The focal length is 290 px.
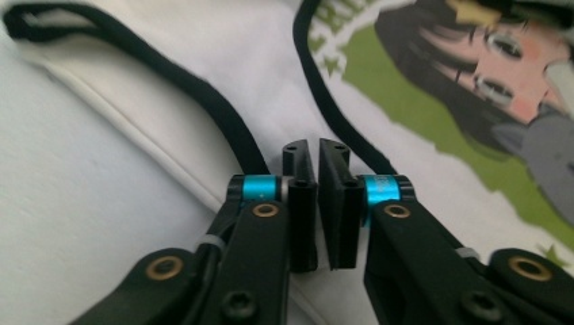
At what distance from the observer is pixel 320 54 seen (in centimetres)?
15.8

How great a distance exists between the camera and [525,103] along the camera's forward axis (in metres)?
0.16

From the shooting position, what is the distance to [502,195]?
12.8 centimetres

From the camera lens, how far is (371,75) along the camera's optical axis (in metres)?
0.15

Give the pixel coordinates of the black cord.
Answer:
(205, 102)

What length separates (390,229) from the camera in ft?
0.22

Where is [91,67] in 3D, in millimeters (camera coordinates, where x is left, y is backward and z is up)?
(89, -133, 44)

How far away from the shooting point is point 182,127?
0.12 m

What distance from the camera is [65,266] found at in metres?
0.09

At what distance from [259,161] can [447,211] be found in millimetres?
81

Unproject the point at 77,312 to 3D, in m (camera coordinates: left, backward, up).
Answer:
(0.063, -0.088, -0.045)

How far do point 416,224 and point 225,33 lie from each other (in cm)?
12.9

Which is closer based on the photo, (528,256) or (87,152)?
(528,256)

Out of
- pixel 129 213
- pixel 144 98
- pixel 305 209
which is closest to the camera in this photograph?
pixel 305 209

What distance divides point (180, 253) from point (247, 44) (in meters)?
0.11

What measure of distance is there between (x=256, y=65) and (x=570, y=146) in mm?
163

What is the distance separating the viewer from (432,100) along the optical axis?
5.93 inches

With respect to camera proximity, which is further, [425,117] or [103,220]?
[425,117]
